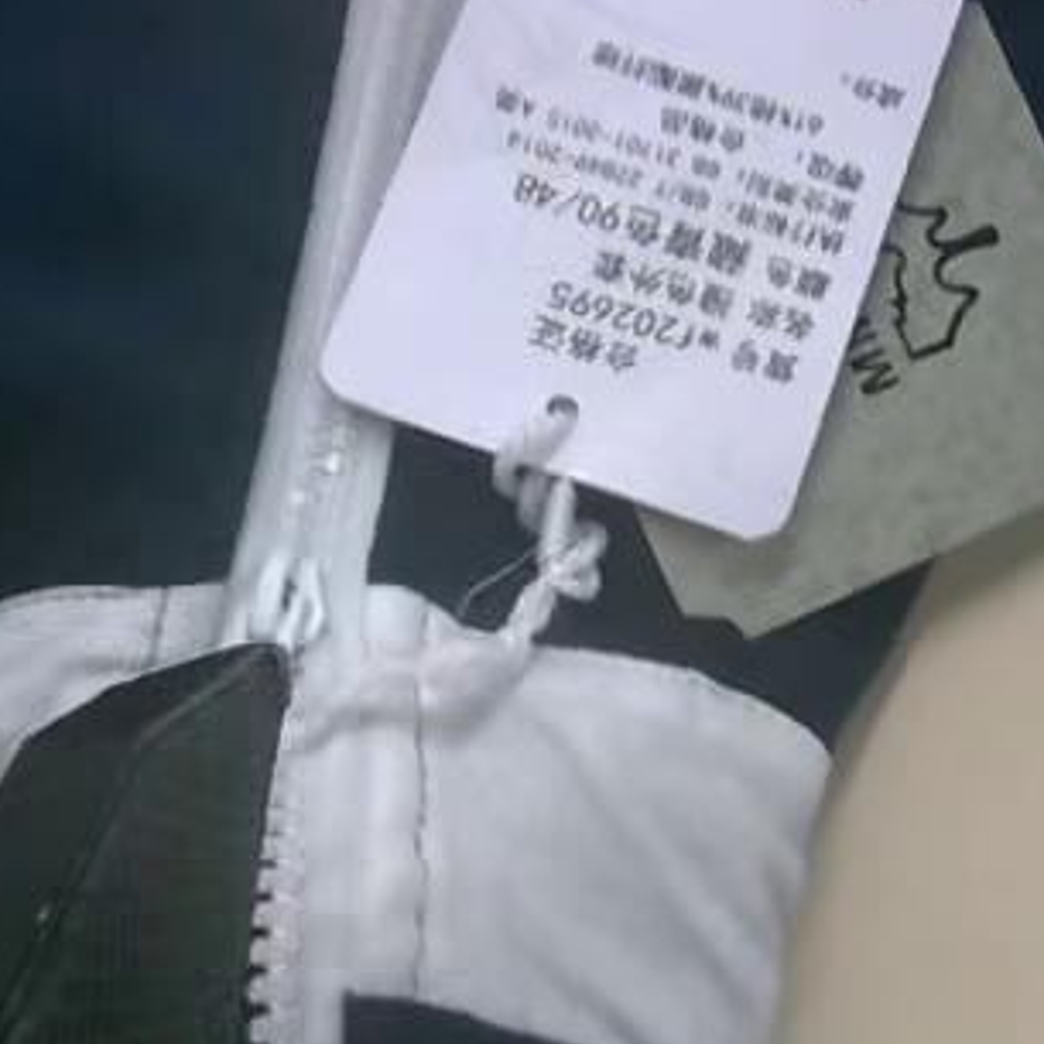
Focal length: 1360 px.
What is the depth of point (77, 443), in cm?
13.8
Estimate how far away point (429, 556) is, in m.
0.141
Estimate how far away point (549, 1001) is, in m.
0.124
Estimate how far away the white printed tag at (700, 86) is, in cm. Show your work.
True size ≈ 5.1 cm
Endpoints: (467, 6), (904, 156)
Size in pixels = √((904 − 467)² + (156 − 6)²) = 462 px
Depth = focal length × true size ÷ size in pixels = 1360 × 5.1 ÷ 462 = 15.0 cm
